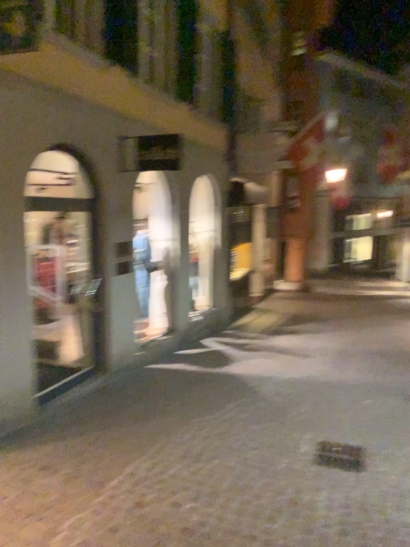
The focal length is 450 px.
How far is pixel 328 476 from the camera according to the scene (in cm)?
337

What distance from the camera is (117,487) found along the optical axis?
3.09 metres

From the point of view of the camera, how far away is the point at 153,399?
491 centimetres

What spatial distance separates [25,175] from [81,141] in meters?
1.03

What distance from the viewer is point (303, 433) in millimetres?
4164

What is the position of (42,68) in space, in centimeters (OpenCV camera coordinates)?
(-145, -178, 406)

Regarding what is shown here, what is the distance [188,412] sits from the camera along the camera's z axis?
4.59 metres

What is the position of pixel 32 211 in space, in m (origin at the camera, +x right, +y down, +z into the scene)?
(-1.63, -0.53, 4.28)

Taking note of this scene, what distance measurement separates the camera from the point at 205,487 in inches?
124

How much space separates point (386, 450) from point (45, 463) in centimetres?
277

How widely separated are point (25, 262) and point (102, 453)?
1755 mm

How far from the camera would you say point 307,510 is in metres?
2.90

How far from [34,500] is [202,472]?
3.84 ft

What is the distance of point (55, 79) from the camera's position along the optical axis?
4.18 meters

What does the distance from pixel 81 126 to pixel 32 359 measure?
242cm

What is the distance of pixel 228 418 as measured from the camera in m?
4.47

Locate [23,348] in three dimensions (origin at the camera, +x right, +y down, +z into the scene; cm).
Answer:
(-161, 72, 404)
